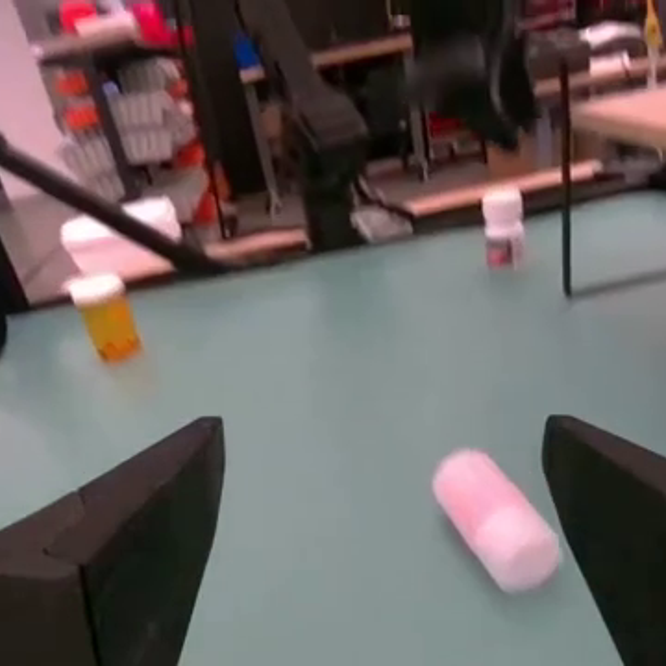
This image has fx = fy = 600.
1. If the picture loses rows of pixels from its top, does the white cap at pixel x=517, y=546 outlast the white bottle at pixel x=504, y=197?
Yes.
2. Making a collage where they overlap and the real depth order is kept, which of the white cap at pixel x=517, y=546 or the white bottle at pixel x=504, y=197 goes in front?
The white cap.
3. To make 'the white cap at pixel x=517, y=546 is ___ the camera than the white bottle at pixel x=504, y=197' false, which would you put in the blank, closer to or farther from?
Farther from.
